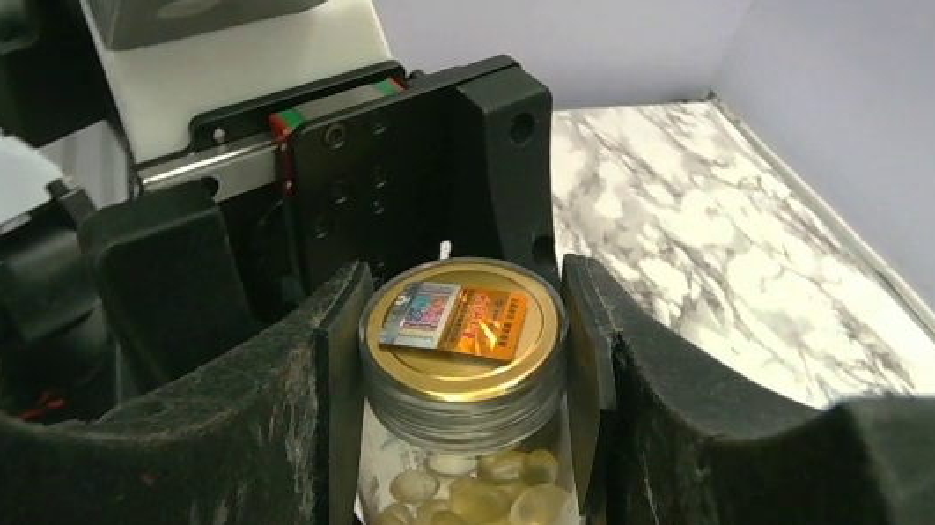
> width of the gold lid, in centimeters?
~3.6 centimetres.
> distance from camera to the bottle, in centimeters?
~12.4 centimetres.
> Estimate the real-world distance between the bottle near 467,478 and the gold lid near 451,377. (Unit: centimeters)
~2.0 centimetres.
